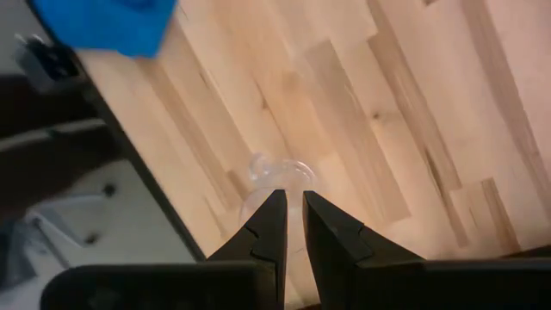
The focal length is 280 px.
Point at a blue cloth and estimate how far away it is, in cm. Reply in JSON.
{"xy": [117, 25], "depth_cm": 28.6}
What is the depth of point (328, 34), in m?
0.276
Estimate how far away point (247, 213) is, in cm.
35.8
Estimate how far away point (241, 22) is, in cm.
28.8
